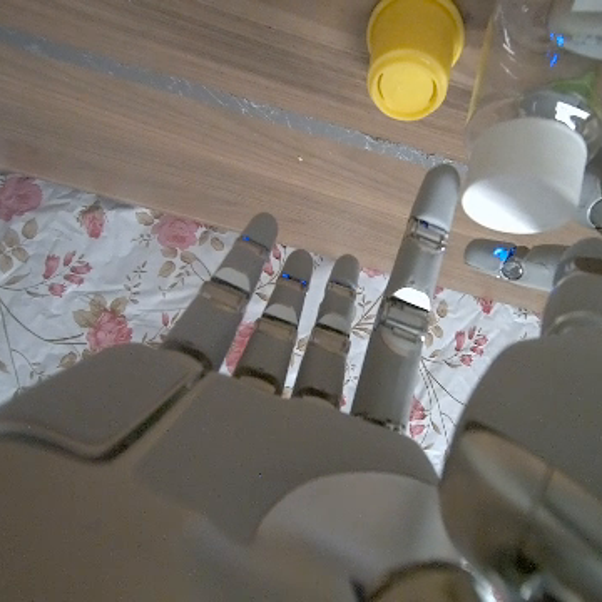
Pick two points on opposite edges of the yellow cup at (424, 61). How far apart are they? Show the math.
Actual size ≈ 4.6 cm
Edge pixels: (370, 61), (457, 61)
Size in pixels = 457 − 370 = 87 px
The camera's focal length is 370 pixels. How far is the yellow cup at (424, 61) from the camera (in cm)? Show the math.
Distance from the camera = focal length × actual size ÷ size in pixels = 370 × 4.6 ÷ 87 = 19.6 cm
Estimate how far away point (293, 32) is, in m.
0.223
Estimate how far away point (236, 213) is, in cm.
46.6
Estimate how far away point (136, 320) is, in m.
0.495
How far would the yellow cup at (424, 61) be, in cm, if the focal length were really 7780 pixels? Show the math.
Distance from the camera = focal length × actual size ÷ size in pixels = 7780 × 4.6 ÷ 87 = 411.4 cm
